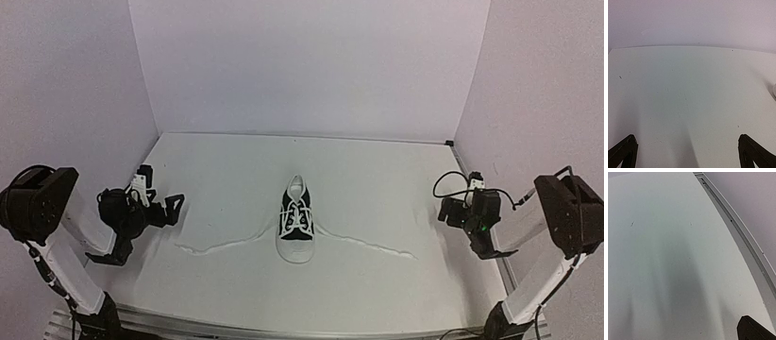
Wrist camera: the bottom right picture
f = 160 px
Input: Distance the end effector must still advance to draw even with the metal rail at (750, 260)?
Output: Approximately 10.4 cm.
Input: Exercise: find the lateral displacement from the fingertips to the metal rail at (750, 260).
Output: 10.5 cm right.
